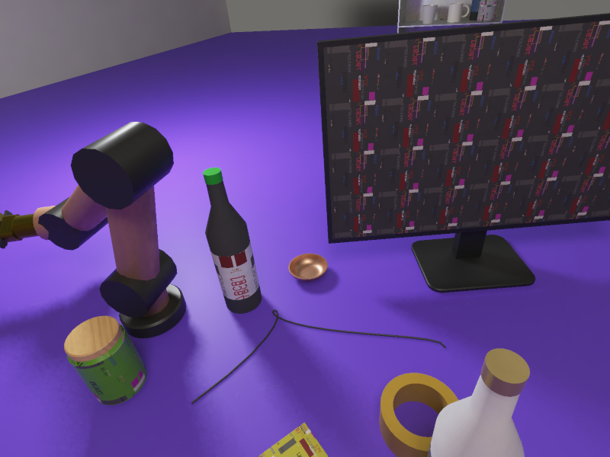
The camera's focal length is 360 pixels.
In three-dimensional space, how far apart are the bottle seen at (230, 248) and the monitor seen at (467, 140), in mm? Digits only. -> 459
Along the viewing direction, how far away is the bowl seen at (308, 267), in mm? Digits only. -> 833
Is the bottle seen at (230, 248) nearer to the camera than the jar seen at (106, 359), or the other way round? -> jar
